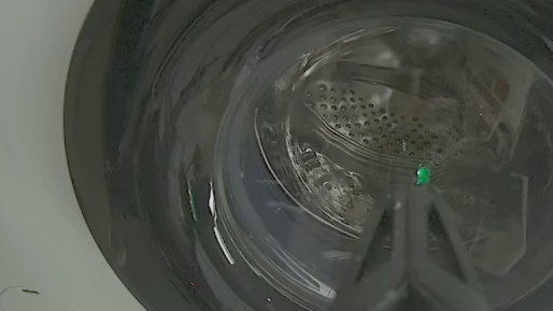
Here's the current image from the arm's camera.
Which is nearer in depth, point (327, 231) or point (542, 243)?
Point (542, 243)
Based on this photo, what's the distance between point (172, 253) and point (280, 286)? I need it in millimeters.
About 98 mm
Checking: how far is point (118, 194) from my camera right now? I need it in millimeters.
About 455 mm
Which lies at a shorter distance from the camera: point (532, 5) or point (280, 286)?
Point (532, 5)
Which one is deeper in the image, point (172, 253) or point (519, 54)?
Point (172, 253)
